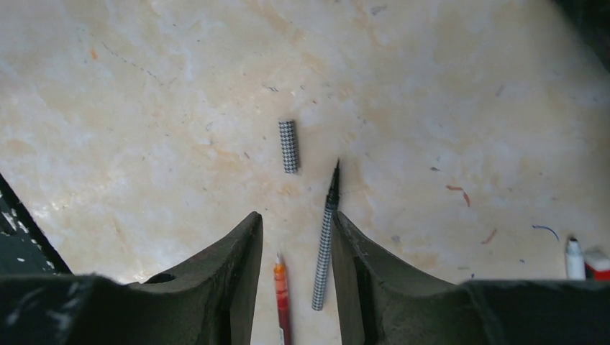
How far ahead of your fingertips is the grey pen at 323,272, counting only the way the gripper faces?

1.4 cm

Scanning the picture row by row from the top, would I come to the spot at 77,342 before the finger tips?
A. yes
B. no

B

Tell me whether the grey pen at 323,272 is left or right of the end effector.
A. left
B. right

B

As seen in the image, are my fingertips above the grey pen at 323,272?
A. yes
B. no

A

